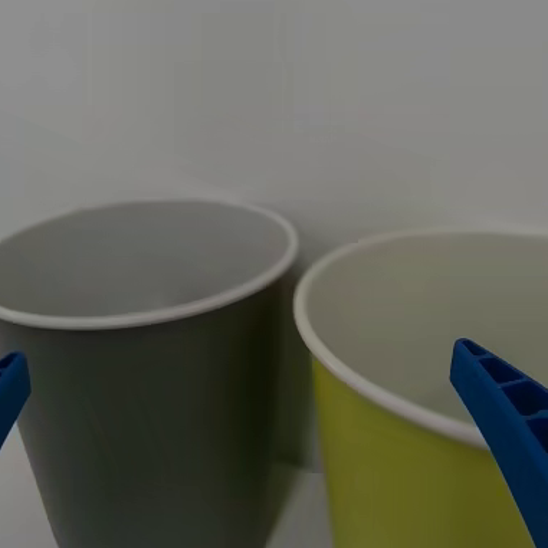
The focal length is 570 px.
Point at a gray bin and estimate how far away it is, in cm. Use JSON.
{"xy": [148, 422], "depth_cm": 29.9}
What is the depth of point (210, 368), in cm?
29.9
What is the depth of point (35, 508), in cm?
44.6
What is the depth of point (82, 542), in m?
0.35
